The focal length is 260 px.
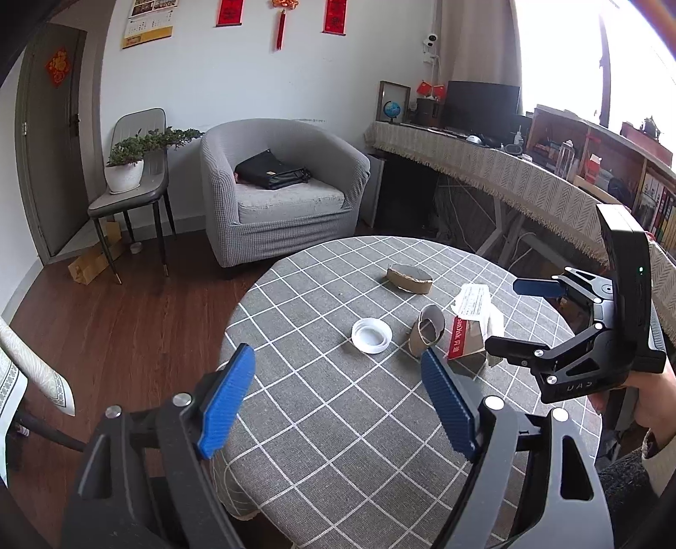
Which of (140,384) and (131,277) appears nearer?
(140,384)

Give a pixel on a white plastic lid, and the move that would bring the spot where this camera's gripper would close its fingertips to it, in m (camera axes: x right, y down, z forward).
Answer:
(371, 335), offset (0.036, 0.022, 0.128)

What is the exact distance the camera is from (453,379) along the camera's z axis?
86mm

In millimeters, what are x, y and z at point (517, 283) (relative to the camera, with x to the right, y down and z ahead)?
(187, 4, 221)

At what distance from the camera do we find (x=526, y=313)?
309mm

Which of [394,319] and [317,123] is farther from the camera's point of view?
[317,123]

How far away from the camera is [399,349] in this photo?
249mm

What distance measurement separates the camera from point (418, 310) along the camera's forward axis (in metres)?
0.300

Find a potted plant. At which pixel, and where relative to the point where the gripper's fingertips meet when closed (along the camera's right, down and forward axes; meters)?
(127, 169), offset (-0.957, -0.541, 0.691)

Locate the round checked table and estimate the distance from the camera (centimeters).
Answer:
[338, 422], 18.1 centimeters

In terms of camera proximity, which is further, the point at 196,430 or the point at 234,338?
the point at 234,338

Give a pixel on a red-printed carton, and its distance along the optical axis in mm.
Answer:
(465, 340), 244 mm

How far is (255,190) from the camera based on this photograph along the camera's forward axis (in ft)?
3.483

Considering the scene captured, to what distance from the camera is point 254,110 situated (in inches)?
47.06

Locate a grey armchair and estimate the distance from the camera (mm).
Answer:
[279, 190], 1069 mm

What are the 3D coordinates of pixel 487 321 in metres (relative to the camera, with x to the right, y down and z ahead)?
(0.147, 0.041, 0.220)

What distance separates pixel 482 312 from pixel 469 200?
4.906 ft

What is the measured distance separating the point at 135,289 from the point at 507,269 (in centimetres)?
183.6

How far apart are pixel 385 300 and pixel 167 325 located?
91.8cm

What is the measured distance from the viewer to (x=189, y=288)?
3.413 feet

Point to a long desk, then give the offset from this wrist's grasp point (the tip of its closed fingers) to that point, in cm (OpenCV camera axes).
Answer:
(528, 182), offset (67.9, -37.8, 54.9)

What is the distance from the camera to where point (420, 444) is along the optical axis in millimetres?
168

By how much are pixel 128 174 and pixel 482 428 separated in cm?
138.4
